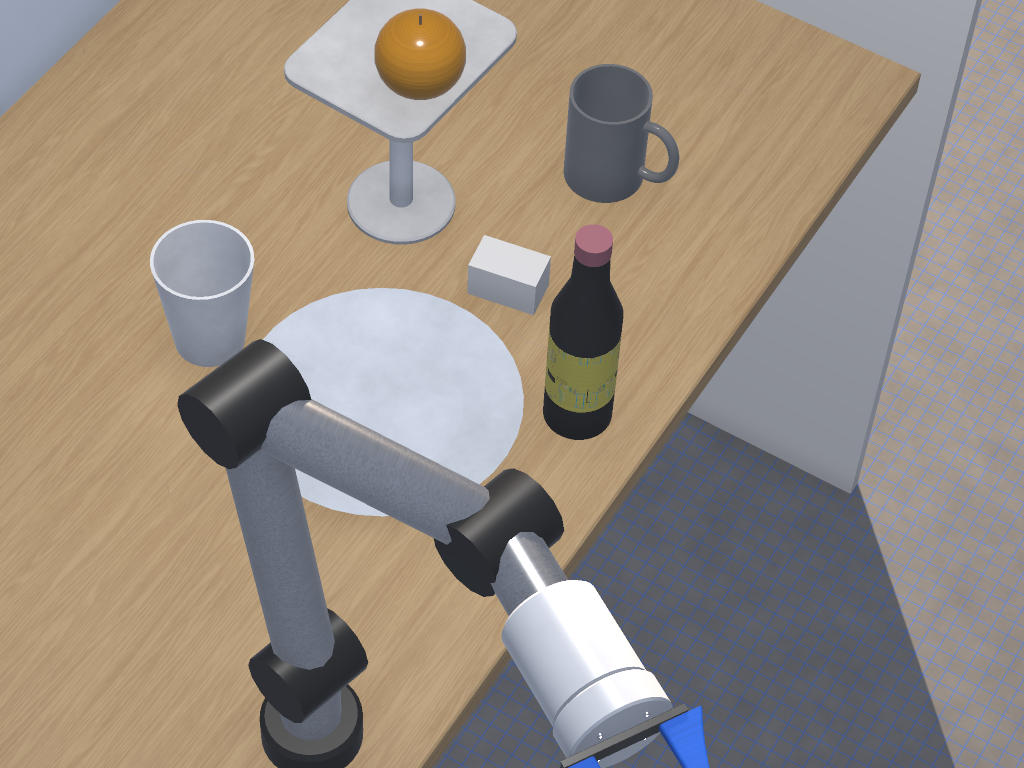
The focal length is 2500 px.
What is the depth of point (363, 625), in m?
2.019
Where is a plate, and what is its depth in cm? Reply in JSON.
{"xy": [406, 379], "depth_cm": 216.5}
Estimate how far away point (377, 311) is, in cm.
220.0
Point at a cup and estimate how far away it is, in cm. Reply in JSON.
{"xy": [204, 273], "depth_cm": 216.9}
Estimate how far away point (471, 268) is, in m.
2.201
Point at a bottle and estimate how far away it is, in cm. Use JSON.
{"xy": [584, 342], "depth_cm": 203.0}
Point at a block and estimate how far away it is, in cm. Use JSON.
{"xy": [508, 275], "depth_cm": 219.3}
